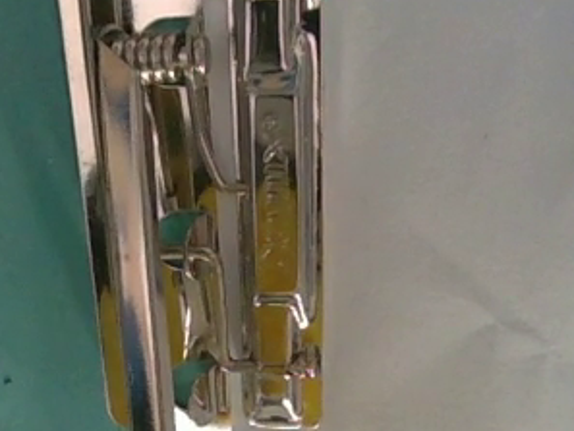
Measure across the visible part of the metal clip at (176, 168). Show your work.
Real size ≈ 2.9 cm
Opposite edges: (83, 180), (317, 151)
Size in the image = √((317 - 83)² + (180 - 151)²) = 236 px
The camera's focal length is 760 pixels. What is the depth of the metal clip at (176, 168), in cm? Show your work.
Distance = focal length · real size / size in the image = 760 · 2.9 / 236 = 9.3 cm
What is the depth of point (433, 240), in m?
0.10
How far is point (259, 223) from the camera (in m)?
0.10
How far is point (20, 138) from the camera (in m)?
0.10
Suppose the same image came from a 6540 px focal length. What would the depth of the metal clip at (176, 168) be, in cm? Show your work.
Distance = focal length · real size / size in the image = 6540 · 2.9 / 236 = 80.4 cm
